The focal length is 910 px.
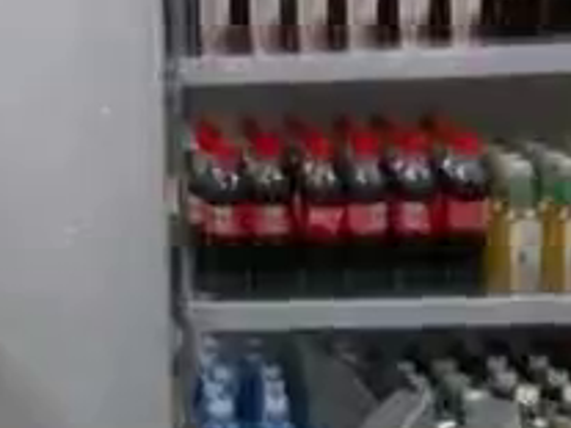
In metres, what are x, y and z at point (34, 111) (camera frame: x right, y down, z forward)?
(-0.524, -0.212, 1.841)

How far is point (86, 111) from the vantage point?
1851mm

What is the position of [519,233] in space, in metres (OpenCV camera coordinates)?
(0.324, 0.024, 1.433)

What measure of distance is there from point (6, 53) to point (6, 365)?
2.210 ft

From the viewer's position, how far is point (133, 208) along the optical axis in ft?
6.18

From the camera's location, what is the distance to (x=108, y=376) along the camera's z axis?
6.387 feet

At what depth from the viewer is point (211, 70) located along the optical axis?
4.309ft

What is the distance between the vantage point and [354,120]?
1650 millimetres

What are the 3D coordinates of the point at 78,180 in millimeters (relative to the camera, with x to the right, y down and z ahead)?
(-433, -68, 1868)

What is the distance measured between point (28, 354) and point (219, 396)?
0.64m

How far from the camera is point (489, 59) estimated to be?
1389mm

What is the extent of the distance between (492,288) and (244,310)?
37.1 centimetres

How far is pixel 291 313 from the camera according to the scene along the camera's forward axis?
4.477 ft

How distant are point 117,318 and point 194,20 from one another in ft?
2.61

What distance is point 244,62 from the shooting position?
1.33 metres

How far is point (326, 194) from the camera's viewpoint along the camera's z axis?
4.542ft
